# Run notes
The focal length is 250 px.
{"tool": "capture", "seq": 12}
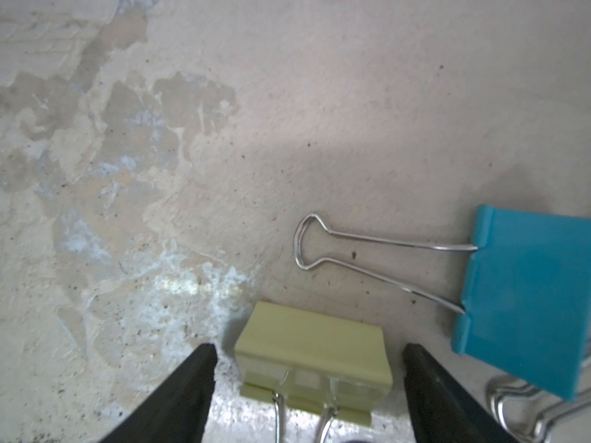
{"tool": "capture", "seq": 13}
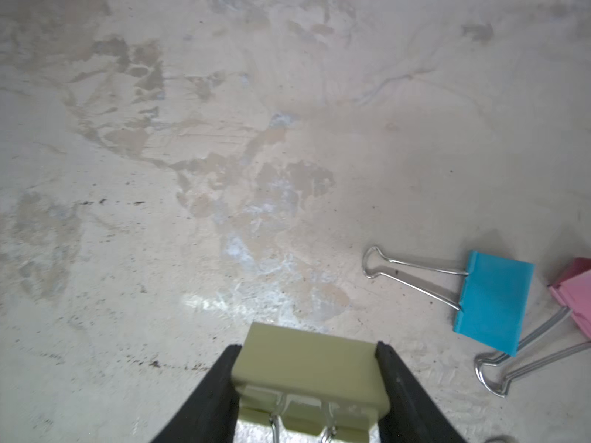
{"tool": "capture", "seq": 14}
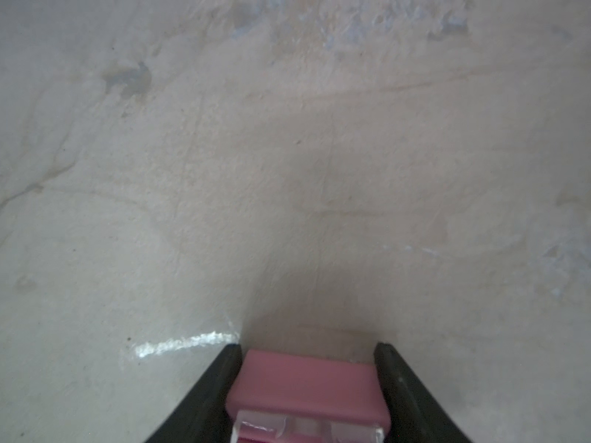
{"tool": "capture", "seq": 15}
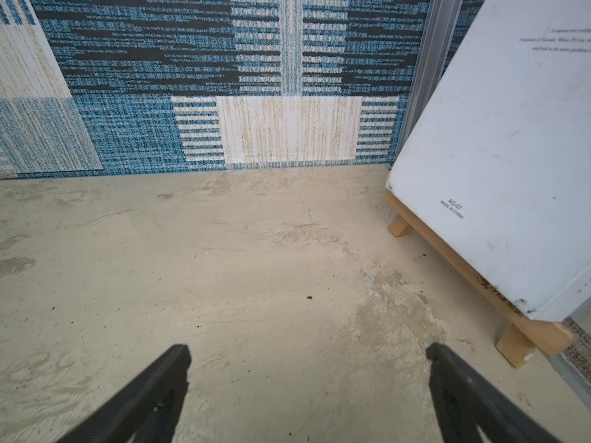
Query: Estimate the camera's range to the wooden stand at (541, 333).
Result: Roughly 163 millimetres from the viewpoint.
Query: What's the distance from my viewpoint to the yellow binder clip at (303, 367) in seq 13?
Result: Close to 79 millimetres.
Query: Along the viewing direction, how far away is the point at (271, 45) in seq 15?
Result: I'd say 380 millimetres.
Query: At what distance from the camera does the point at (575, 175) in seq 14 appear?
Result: 91 millimetres, roughly.
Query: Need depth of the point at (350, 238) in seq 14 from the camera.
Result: Maybe 100 millimetres.
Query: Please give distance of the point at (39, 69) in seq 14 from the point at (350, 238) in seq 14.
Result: Just about 154 millimetres.
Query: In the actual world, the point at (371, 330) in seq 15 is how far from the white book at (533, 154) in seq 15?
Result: I get 177 millimetres.
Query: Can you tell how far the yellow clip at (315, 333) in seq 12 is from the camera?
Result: Maybe 91 millimetres.
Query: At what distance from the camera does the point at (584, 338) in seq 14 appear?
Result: The camera is 89 millimetres from the point at (584, 338) in seq 14.
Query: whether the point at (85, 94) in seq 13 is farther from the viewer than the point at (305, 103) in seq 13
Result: yes
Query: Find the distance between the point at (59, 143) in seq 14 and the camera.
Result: That's 115 millimetres.
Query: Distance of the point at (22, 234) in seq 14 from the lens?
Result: Roughly 116 millimetres from the viewpoint.
